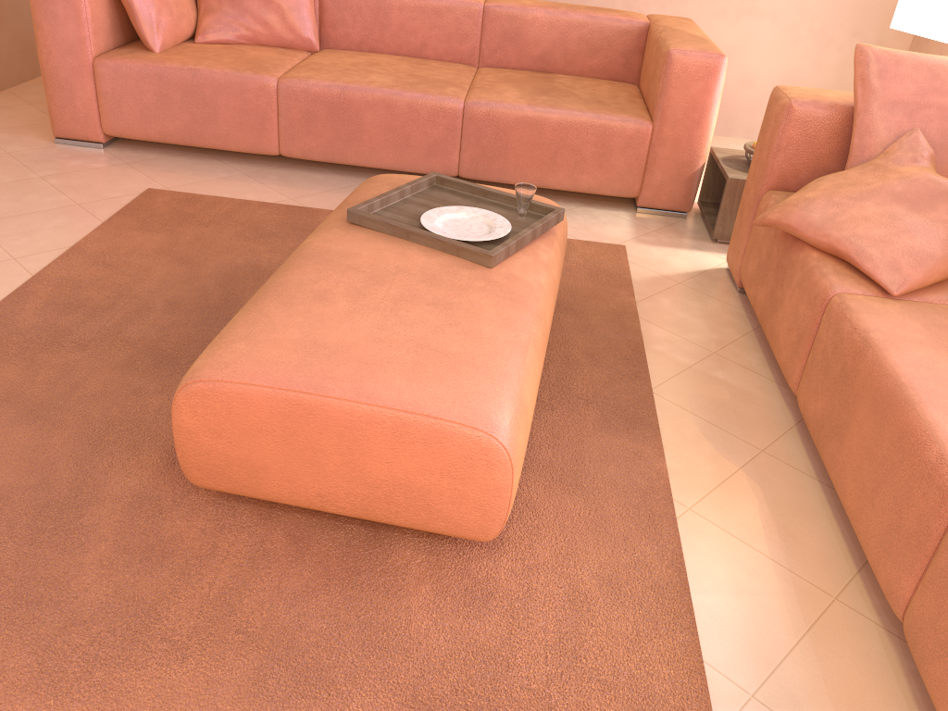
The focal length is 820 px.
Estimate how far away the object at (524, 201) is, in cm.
225.0
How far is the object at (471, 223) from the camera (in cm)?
216.0
